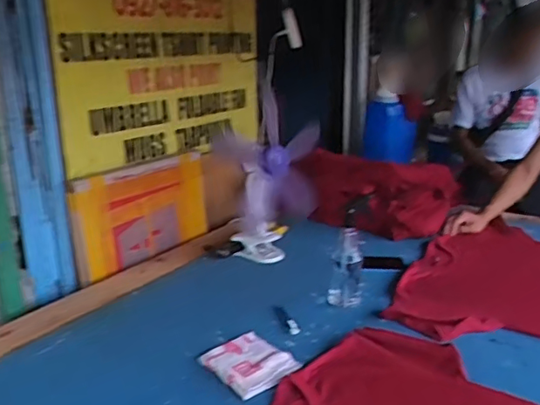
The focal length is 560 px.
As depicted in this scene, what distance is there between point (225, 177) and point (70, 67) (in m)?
0.651

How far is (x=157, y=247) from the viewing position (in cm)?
160.5

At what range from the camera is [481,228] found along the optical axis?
1644 millimetres

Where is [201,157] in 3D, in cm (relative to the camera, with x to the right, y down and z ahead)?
(-20.6, -13.5, 169.5)

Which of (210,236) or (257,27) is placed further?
(257,27)

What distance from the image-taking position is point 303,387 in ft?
3.118

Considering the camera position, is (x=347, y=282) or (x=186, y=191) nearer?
(x=347, y=282)

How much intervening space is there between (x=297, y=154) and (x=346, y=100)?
1.482 m

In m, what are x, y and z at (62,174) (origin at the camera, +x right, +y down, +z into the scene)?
(-0.503, -0.069, 1.386)

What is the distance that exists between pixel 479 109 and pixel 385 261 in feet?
4.290

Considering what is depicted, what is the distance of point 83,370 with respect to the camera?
1.043 m

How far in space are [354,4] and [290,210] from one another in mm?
1625

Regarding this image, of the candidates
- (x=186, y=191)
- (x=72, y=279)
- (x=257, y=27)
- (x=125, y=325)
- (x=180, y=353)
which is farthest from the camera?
(x=257, y=27)

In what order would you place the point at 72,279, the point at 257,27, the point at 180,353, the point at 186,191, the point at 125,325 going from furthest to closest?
1. the point at 257,27
2. the point at 186,191
3. the point at 72,279
4. the point at 125,325
5. the point at 180,353

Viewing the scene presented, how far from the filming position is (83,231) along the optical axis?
1.424m

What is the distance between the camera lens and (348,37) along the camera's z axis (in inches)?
110.94

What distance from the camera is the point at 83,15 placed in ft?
4.430

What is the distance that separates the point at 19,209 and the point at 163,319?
44.8 cm

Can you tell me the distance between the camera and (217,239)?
1.528 metres

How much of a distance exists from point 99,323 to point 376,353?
58.6cm

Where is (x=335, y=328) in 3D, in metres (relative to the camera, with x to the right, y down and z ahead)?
(0.132, 0.254, 1.120)

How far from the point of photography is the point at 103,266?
4.822ft

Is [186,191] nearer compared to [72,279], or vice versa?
[72,279]
